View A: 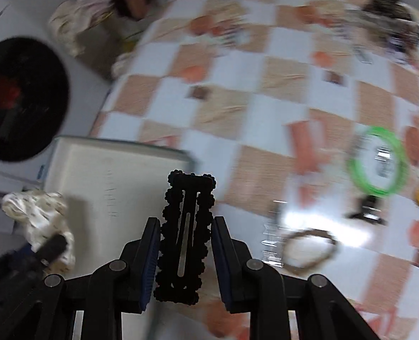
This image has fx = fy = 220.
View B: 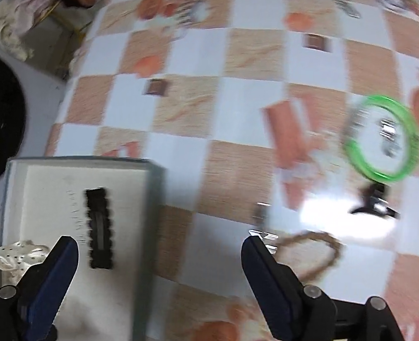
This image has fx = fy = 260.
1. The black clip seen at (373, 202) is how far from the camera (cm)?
18.6
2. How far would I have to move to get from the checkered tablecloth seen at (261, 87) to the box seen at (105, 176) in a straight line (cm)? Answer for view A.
22.4
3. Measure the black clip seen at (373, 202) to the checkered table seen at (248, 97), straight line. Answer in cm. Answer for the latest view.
14.7
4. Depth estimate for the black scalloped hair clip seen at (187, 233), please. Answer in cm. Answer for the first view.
12.4
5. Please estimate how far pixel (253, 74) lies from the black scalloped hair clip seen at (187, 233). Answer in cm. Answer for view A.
21.3
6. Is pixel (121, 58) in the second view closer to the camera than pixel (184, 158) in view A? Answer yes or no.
no
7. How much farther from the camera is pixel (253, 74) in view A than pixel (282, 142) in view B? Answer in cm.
3.5
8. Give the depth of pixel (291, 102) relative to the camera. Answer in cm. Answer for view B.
22.1
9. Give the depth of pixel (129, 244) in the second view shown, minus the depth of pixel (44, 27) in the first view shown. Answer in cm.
-30.1
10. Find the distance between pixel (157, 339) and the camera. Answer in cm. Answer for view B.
20.6
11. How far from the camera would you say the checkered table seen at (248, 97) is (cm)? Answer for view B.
23.2
